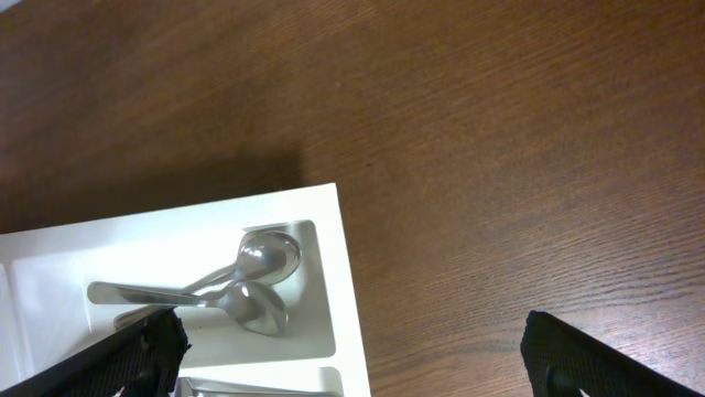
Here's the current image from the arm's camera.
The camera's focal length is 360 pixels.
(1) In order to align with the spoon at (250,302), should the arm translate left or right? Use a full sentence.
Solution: Relative to my fingers, the spoon at (250,302) is on my left.
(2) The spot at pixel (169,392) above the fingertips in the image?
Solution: No.
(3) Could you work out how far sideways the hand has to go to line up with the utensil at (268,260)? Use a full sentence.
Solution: To line the gripper up with the utensil at (268,260), it needs to move 6.3 cm left.
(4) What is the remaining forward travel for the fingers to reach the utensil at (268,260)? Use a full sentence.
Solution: In the pointing direction, the distance still to close between the jaws and the utensil at (268,260) is 15.5 cm.
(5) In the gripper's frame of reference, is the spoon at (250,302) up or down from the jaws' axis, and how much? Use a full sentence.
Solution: In the gripper's frame, the vertical correction needed to align with the spoon at (250,302) is 11.8 cm down.
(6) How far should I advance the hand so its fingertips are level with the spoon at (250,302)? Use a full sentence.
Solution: The axial distance from the jaws to the spoon at (250,302) is 14.6 cm.
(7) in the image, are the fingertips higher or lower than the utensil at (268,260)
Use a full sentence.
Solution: In the image, the fingertips appear lower than the utensil at (268,260).
